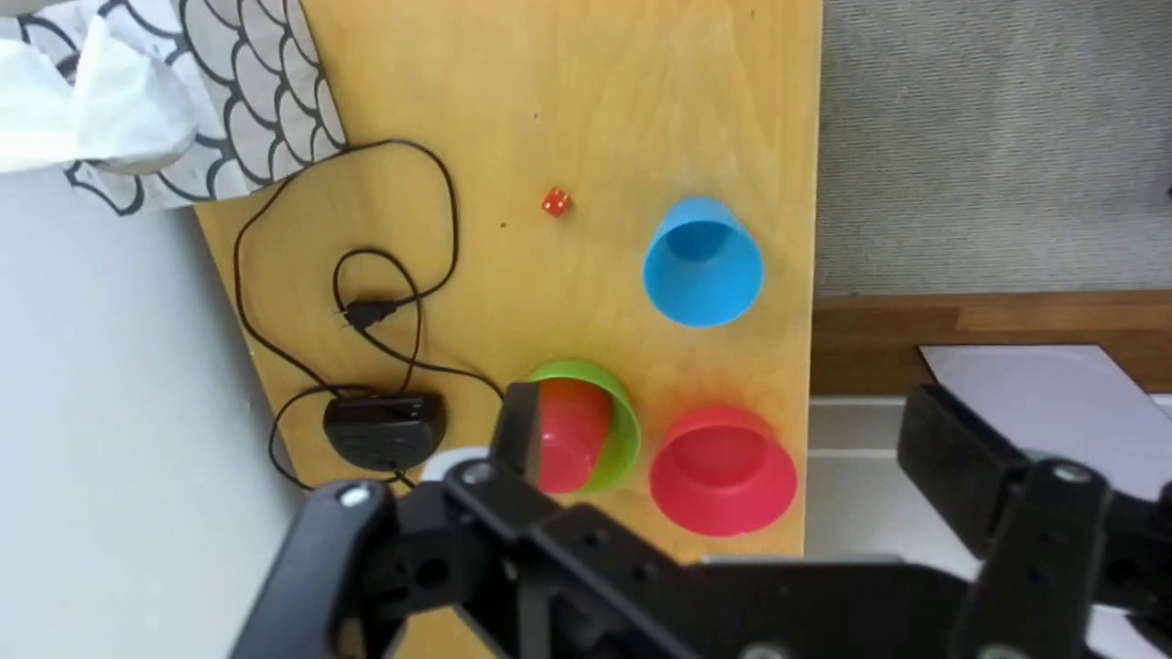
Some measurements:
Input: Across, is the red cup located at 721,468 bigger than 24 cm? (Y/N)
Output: N
